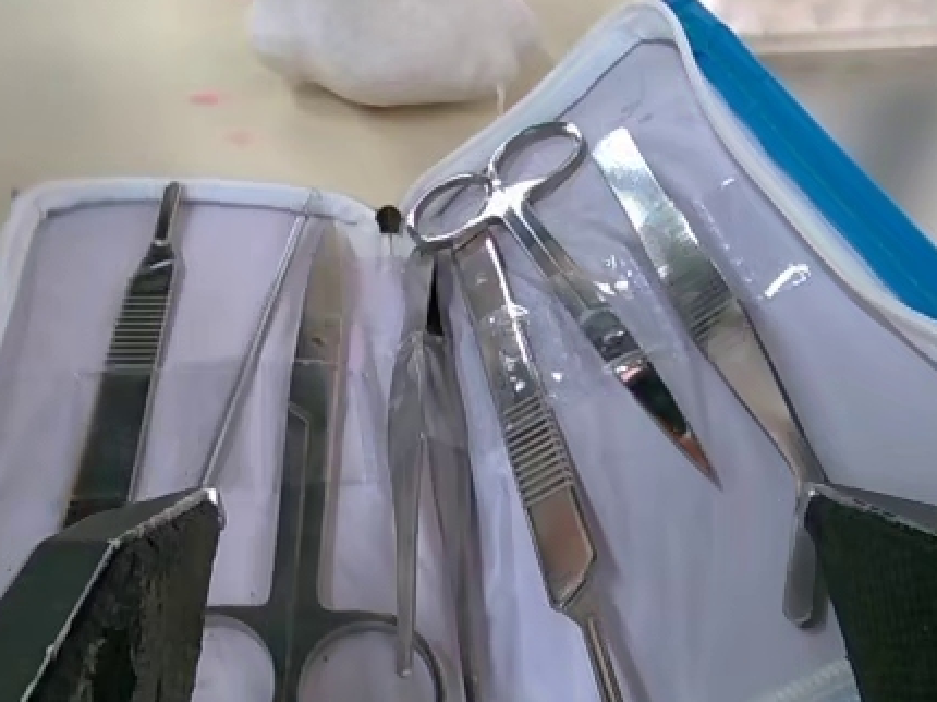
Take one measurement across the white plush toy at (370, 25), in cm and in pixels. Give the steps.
Actual span ≈ 9.1 cm
Edges: (249, 25), (537, 25)
Span in the image = 537 - 249 = 288 px
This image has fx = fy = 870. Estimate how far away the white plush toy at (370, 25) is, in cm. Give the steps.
Depth = focal length × actual span / span in the image = 870 × 9.1 / 288 = 27.5 cm
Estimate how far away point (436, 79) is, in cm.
26.1
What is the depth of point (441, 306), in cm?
16.2
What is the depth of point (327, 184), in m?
0.233
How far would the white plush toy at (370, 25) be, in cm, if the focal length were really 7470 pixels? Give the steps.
Depth = focal length × actual span / span in the image = 7470 × 9.1 / 288 = 236.0 cm
